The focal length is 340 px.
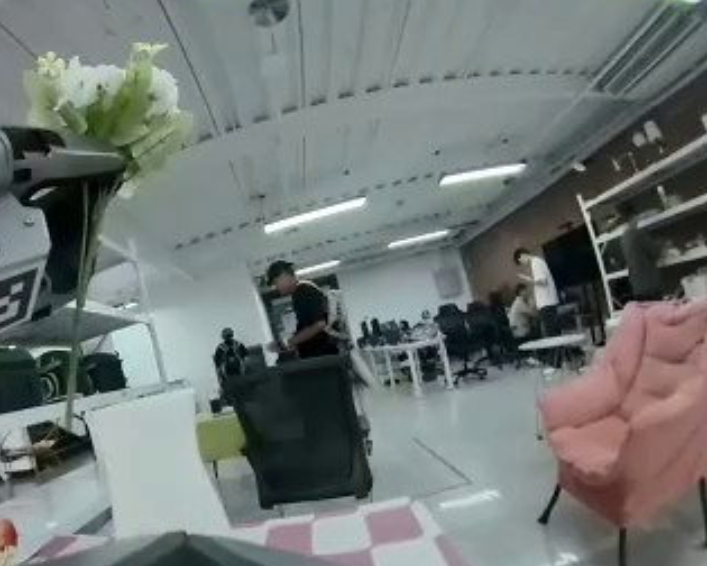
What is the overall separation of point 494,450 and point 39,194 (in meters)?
2.909

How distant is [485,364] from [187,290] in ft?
17.010

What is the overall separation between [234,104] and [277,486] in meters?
2.604

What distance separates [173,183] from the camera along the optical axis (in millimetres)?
3001

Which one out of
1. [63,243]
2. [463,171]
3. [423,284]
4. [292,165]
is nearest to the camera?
[63,243]

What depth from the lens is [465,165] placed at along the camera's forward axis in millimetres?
5199

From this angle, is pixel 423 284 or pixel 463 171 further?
pixel 423 284

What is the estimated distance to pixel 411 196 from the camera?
5.570 metres

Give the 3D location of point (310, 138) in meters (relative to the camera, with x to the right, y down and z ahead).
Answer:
(-0.326, -1.374, 3.322)

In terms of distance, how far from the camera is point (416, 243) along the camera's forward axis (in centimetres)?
640.6

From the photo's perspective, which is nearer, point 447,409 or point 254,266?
point 447,409

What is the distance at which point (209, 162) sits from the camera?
273.9cm

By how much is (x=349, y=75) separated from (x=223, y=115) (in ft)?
3.326

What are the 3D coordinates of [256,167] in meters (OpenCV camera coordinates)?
(-0.888, -1.194, 3.422)

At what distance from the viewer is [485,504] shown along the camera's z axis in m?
1.737

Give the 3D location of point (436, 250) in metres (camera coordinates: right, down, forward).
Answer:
(1.434, -0.570, 6.453)

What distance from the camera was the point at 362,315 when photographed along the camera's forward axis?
5.766 metres

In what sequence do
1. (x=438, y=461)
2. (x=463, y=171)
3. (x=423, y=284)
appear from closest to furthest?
(x=438, y=461) → (x=463, y=171) → (x=423, y=284)

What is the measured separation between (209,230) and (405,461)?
3.604 meters

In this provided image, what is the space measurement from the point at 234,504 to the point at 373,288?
428.8cm

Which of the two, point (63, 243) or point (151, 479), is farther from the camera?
point (63, 243)

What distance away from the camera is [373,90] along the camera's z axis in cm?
301.7

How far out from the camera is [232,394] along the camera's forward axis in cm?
120.8
